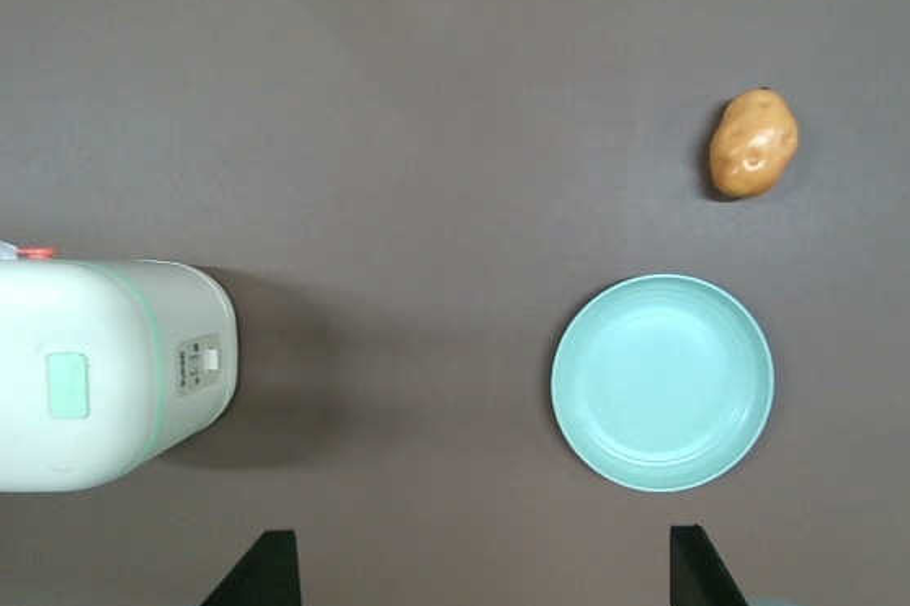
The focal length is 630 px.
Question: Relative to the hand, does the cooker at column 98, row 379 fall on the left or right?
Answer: left

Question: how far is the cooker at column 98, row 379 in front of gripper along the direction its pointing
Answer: approx. 25.7 centimeters

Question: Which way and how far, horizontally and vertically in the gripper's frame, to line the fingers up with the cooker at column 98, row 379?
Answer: 27.9 centimeters left, 3.0 centimeters down

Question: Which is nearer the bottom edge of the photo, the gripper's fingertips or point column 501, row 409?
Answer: the gripper's fingertips

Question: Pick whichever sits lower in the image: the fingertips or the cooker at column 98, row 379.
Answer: the fingertips

